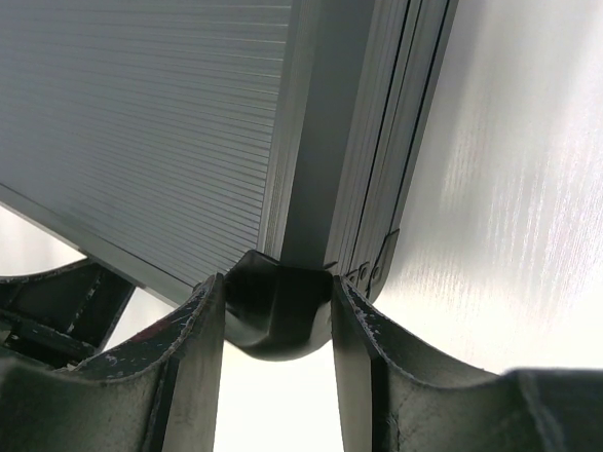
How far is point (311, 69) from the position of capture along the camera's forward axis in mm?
115

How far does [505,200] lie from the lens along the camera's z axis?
180 millimetres

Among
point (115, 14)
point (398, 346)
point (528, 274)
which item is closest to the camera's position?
point (398, 346)

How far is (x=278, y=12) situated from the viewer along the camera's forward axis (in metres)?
0.12

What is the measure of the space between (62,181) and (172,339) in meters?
0.15

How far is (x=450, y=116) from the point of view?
0.19 meters

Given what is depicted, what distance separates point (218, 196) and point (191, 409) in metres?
0.08

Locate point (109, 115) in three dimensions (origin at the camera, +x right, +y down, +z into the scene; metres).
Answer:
(-0.081, -0.047, 0.167)

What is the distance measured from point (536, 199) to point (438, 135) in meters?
0.05

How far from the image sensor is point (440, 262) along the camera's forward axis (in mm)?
199

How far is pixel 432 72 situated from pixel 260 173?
0.311ft

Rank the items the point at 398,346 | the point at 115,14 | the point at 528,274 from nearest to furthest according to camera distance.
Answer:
the point at 398,346 < the point at 115,14 < the point at 528,274

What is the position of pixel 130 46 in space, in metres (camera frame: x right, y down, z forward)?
(-0.066, -0.069, 0.153)

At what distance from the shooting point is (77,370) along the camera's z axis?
0.07 m

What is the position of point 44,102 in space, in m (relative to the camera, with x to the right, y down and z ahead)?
(-0.125, -0.060, 0.192)

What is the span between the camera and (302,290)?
0.13 meters

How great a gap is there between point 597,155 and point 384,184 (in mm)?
85

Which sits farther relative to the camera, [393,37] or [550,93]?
[550,93]

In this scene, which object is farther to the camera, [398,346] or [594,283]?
[594,283]

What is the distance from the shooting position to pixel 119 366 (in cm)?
7.0

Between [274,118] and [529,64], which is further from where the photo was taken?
[529,64]

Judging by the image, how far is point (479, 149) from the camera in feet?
0.60

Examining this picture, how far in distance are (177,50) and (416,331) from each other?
172mm
